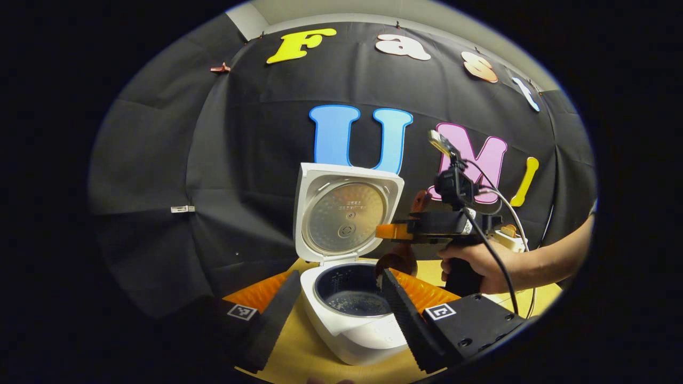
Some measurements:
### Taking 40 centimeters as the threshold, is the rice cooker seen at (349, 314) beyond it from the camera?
No

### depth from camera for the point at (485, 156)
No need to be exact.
45 centimeters

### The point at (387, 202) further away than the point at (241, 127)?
No

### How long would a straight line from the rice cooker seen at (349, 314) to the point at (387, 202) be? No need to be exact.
28 centimeters

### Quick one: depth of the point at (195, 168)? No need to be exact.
48 centimeters

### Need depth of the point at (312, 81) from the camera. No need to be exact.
46 centimeters

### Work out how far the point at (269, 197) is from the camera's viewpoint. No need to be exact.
60 centimeters

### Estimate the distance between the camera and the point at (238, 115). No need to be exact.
51 centimeters

